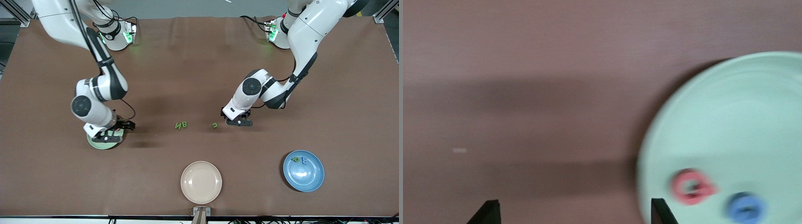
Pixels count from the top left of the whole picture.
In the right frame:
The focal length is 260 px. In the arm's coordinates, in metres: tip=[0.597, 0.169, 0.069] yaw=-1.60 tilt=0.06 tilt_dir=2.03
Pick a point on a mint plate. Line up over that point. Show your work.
Mint plate: pixel (750, 116)
Spot straight below the gripper: (584, 163)
Gap right in the image ~ 0.146 m
Gap up in the image ~ 0.045 m
Image right, in the arm's axes = (cos(yaw), sin(yaw)) = (cos(-1.60), sin(-1.60)) = (-0.029, -1.000)
Image up, in the arm's axes = (-sin(yaw), cos(yaw)) = (1.000, -0.029)
Move = gap right * image right + gap up * image up = 0.146 * (-0.029, -1.000) + 0.045 * (1.000, -0.029) = (0.041, -0.147) m
Target = tip + move = (0.597, 0.169) + (0.041, -0.147) = (0.638, 0.022) m
Length of the move = sqrt(0.041**2 + (-0.147)**2) = 0.153 m
Lined up already (within 0.02 m)? 0.153 >= 0.02, so no
